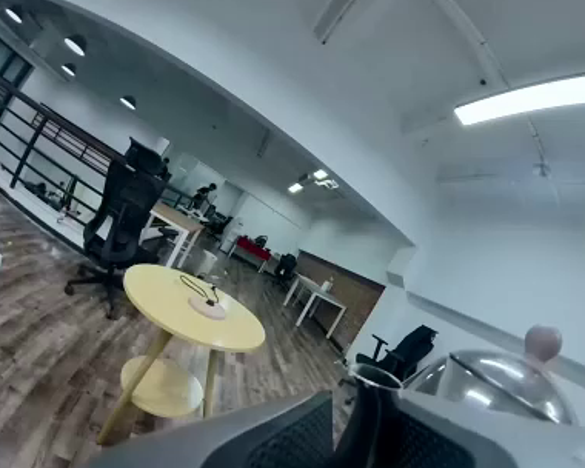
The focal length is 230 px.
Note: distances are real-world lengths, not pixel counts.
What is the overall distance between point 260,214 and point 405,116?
176.49 inches

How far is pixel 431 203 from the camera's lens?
308.9 centimetres

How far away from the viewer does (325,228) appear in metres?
6.802

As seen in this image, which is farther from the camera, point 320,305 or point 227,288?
point 320,305

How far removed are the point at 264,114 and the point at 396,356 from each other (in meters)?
2.889

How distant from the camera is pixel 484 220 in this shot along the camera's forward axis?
2386mm

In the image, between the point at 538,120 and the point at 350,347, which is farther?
the point at 350,347

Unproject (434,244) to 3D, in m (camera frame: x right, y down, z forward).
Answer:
(2.018, 0.081, 2.930)

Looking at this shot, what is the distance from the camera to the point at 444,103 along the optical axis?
220.8 centimetres

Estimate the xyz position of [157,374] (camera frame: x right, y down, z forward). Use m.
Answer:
(-0.748, 0.683, 1.056)

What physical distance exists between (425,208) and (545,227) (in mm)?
1659

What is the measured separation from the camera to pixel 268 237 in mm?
6491

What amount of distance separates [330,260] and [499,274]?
4.092 m

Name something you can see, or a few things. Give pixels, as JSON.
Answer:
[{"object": "kettle", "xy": [491, 382]}]

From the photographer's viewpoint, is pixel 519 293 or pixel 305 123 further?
pixel 305 123

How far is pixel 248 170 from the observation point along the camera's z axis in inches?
253.63

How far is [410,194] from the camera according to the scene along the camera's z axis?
2.988 meters

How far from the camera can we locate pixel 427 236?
10.013 ft
